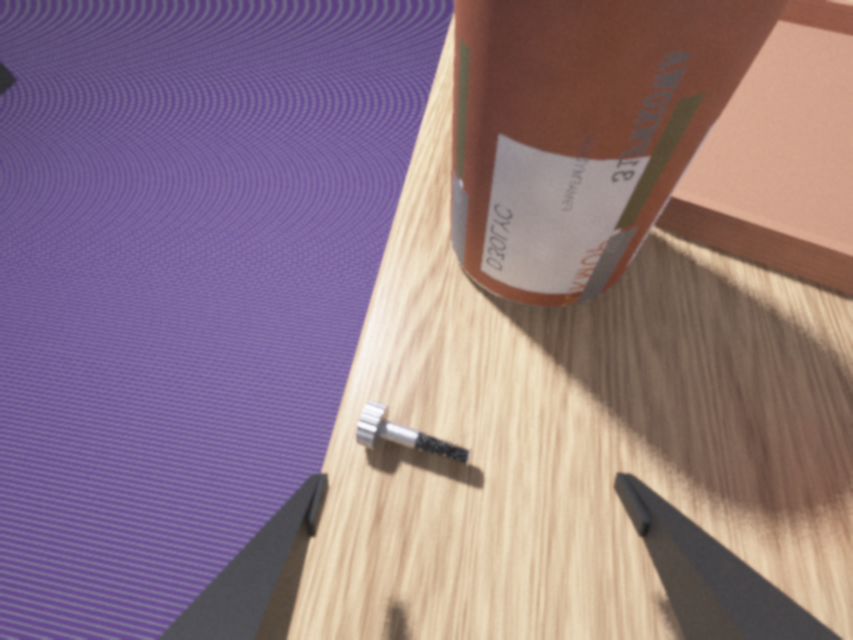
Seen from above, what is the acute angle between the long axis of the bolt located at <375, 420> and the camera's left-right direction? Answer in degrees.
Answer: around 19°
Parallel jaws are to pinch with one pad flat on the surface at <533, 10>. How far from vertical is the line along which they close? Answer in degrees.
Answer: around 90°
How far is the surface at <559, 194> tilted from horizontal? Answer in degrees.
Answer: around 90°
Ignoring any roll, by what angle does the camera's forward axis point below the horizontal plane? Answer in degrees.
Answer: around 60°
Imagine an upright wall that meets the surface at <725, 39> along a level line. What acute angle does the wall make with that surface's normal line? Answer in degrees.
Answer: around 90°
